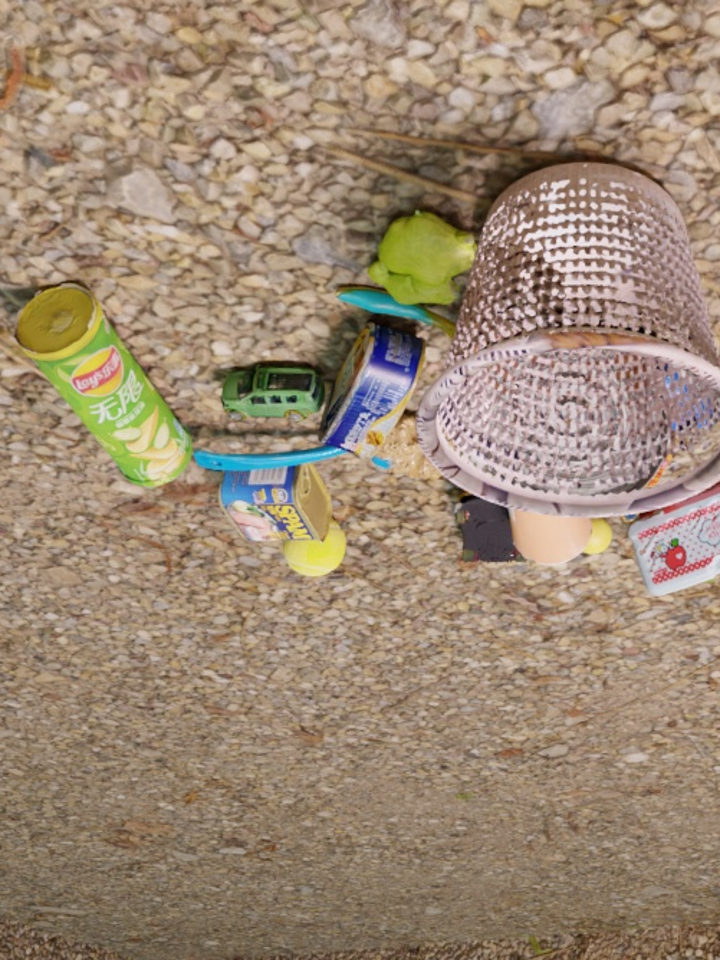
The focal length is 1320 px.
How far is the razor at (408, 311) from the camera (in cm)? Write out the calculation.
Edge pixels: (337, 291), (454, 325)
Physical size across the line of sight ~ 9.9 cm
Apparent size = sqrt((454 - 337)**2 + (325 - 291)**2) = 122 px
Depth = focal length * physical size / apparent size = 1320 * 9.9 / 122 = 107.1 cm
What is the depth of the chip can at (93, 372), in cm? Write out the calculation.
Edge pixels: (35, 295), (180, 473)
Physical size across the line of sight ~ 19.9 cm
Apparent size = sqrt((180 - 35)**2 + (473 - 295)**2) = 230 px
Depth = focal length * physical size / apparent size = 1320 * 19.9 / 230 = 114.2 cm
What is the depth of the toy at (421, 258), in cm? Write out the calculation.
Edge pixels: (441, 217), (401, 303)
Physical size across the line of sight ~ 7.2 cm
Apparent size = sqrt((441 - 401)**2 + (303 - 217)**2) = 95 px
Depth = focal length * physical size / apparent size = 1320 * 7.2 / 95 = 100.0 cm
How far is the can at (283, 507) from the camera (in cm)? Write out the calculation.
Edge pixels: (220, 500), (331, 500)
Physical size across the line of sight ~ 11.0 cm
Apparent size = 331 - 220 = 111 px
Depth = focal length * physical size / apparent size = 1320 * 11.0 / 111 = 130.8 cm
